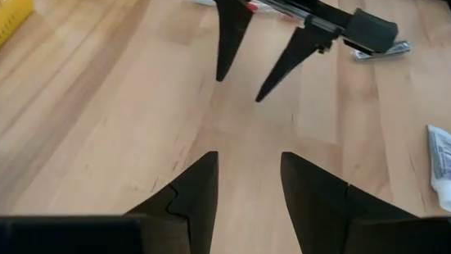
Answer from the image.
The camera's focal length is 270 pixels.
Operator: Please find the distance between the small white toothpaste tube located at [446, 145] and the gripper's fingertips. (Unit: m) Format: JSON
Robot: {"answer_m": 0.261}
